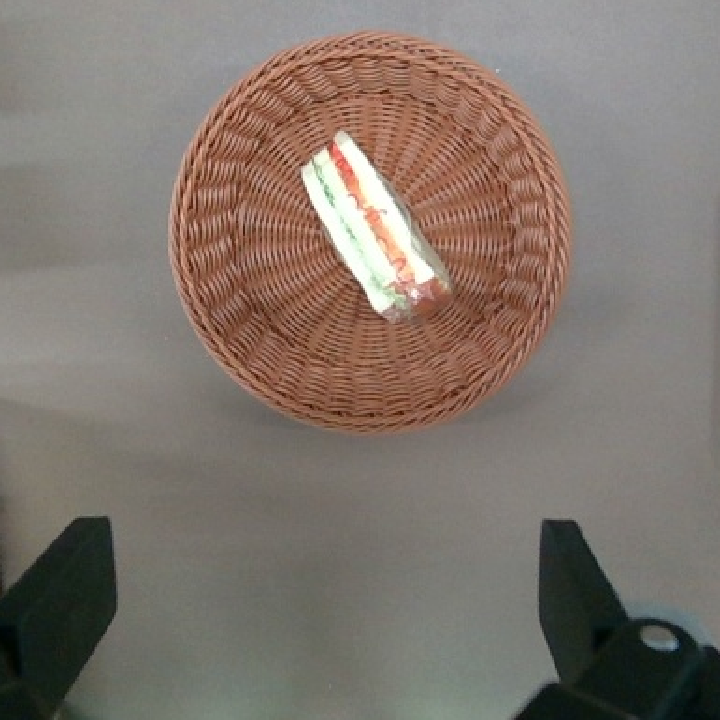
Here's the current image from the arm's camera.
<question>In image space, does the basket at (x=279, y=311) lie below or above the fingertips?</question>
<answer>above</answer>
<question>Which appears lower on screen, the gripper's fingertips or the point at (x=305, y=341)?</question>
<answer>the gripper's fingertips</answer>
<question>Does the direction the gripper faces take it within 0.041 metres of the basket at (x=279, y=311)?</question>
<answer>no</answer>
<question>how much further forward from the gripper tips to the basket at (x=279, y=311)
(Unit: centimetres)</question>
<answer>42.3</answer>
